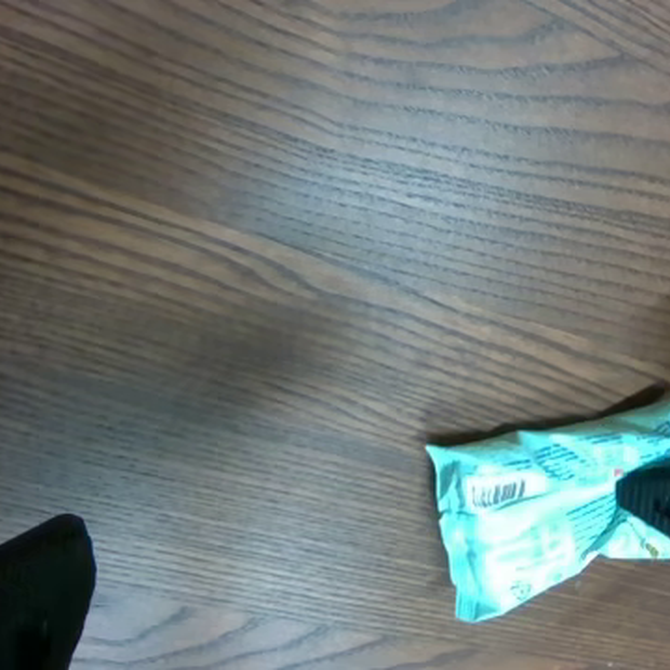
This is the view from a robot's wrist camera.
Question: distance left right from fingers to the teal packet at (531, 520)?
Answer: right 2.4 in

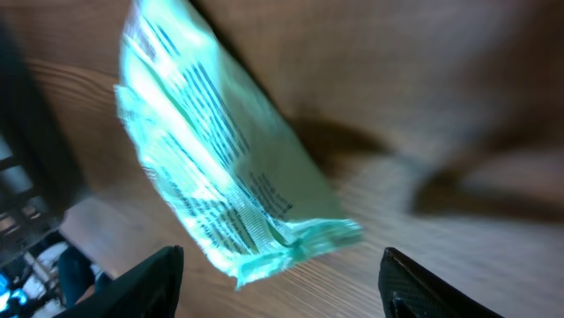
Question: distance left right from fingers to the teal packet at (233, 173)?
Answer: left 0.7 in

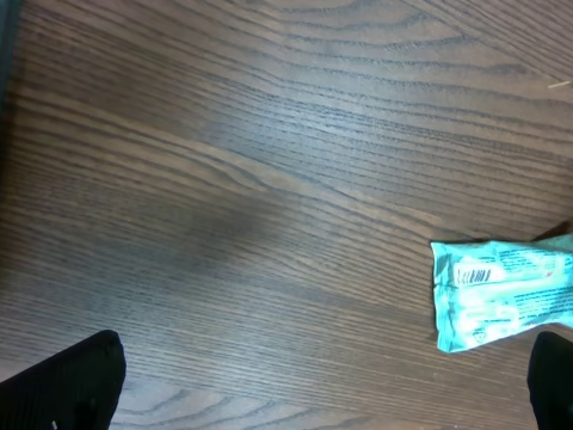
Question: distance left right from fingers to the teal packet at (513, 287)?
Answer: right 5.8 in

